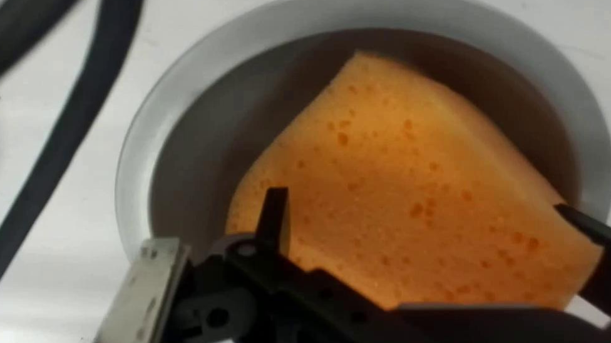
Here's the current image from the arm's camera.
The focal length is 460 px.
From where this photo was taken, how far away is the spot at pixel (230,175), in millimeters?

approximately 158 millimeters

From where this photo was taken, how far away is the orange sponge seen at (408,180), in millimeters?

approximately 135 millimeters

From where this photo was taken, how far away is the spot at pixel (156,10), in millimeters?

approximately 124 millimeters

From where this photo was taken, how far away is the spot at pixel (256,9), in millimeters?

approximately 123 millimeters

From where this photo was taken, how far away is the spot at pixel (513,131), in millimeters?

approximately 140 millimeters

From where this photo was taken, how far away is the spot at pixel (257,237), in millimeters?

approximately 125 millimeters

